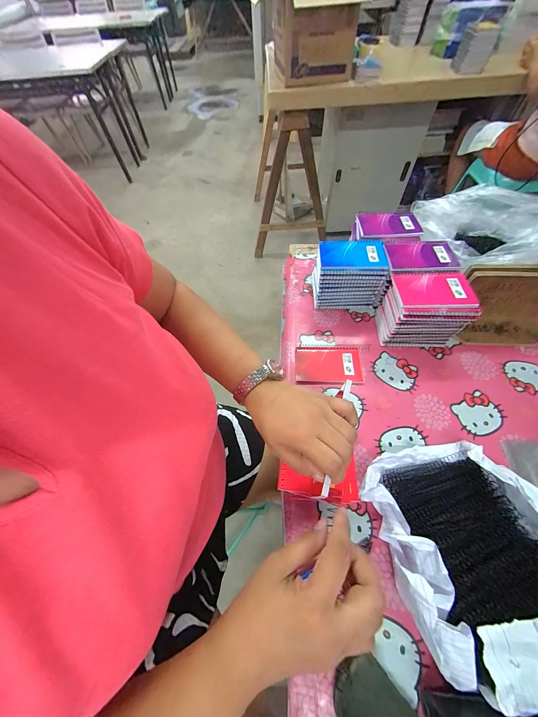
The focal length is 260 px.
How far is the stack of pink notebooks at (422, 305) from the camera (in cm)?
51.6
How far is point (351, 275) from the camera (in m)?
0.524
